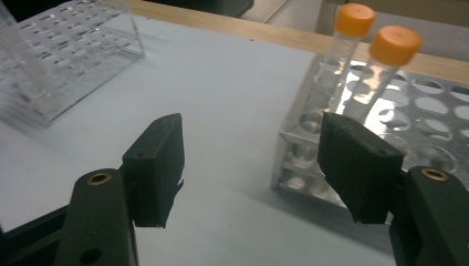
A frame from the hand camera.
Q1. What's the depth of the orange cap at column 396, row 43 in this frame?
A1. Approximately 11.3 cm

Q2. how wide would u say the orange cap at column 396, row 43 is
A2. Approximately 1.9 cm

